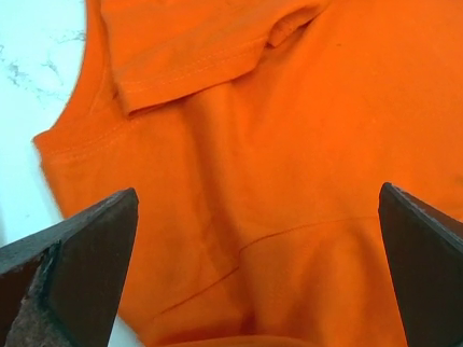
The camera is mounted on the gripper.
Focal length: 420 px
Counting only the direction the gripper points, the orange shirt at pixel (x=274, y=73) is ahead of the jaw tips by 13.2 cm.
The sideways correction needed to align the end effector with the orange shirt at pixel (x=274, y=73) is 1.0 cm to the right.
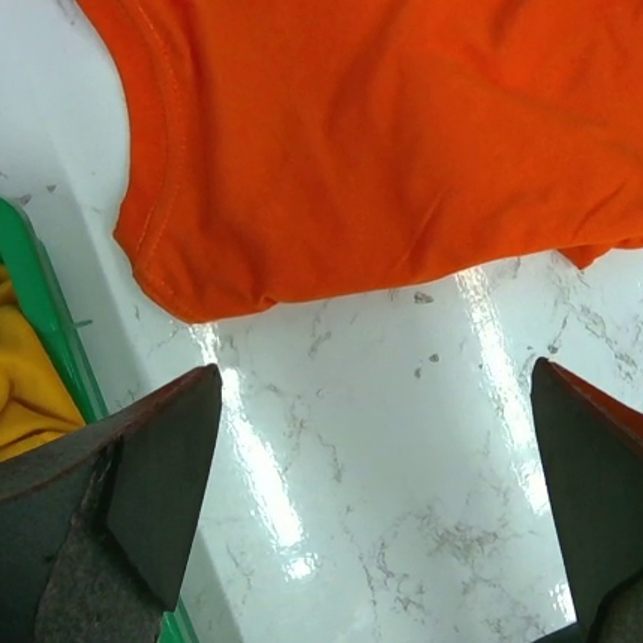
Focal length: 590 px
Counting only the direction the gripper points, the cloth at pixel (x=363, y=113) is ahead of the jaw tips by 18.9 cm.
The sideways correction needed to align the end effector with the cloth at pixel (x=363, y=113) is 0.7 cm to the left.
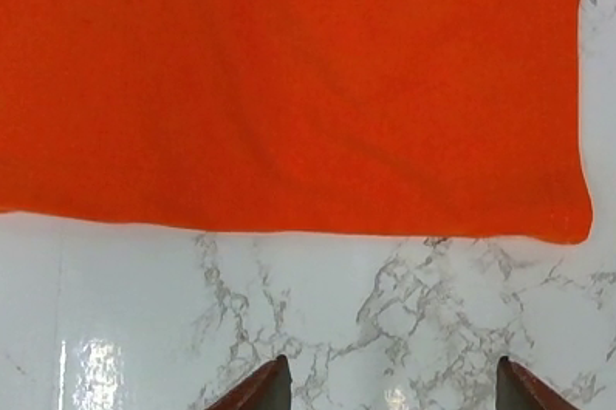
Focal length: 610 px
Counting only the direction the gripper points, the cloth at pixel (x=236, y=75) is ahead of the jaw tips by 16.5 cm.
The sideways correction needed to align the end effector with the cloth at pixel (x=236, y=75) is 6.9 cm to the left.
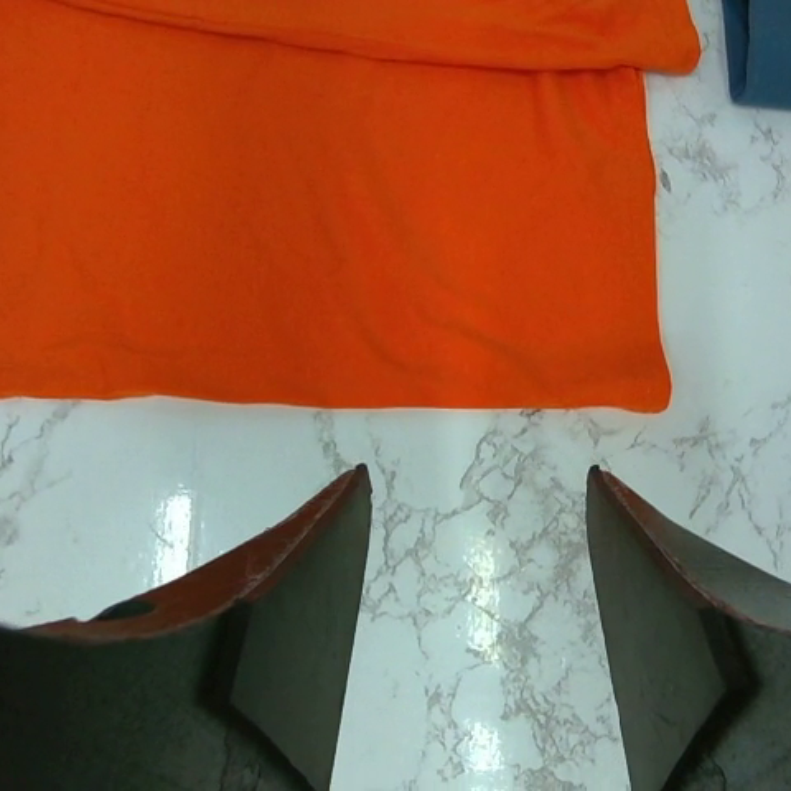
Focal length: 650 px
Counting only the direction the gripper points, the cloth at pixel (x=266, y=201) is ahead of the jaw tips by 20.0 cm.
The sideways correction needed to align the end effector with the cloth at pixel (x=266, y=201) is 10.5 cm to the left.
